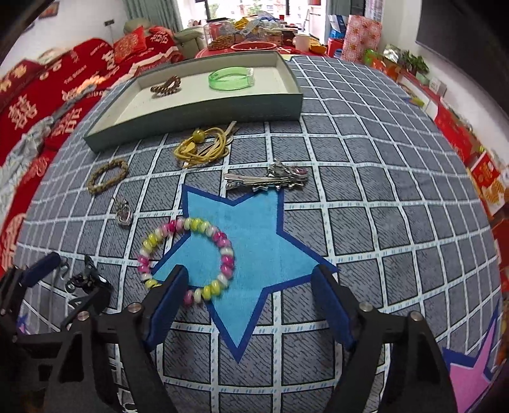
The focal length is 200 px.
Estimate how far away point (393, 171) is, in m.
0.15
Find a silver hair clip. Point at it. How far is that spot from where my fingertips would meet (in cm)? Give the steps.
Where the fingertips would meet: at (250, 271), depth ≈ 12.9 cm
Silver hair clip: at (280, 175), depth ≈ 15.2 cm
Forward = object depth - fingertip depth = 15.2 - 12.9 = 2.3 cm
Right of the fingertips ≈ 2.3 cm
Down from the fingertips ≈ -7.0 cm
Straight-line distance = √(forward² + right² + down²) = √(2.3² + 2.3² + (-7.0)²) = 7.7 cm
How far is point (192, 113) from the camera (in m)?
0.18
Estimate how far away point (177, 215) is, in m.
0.15
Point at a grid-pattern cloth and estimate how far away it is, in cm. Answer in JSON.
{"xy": [389, 205], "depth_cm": 13.7}
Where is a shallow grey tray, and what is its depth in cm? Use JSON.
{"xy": [128, 111], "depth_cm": 25.5}
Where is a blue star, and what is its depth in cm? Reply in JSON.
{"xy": [273, 261], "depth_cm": 12.6}
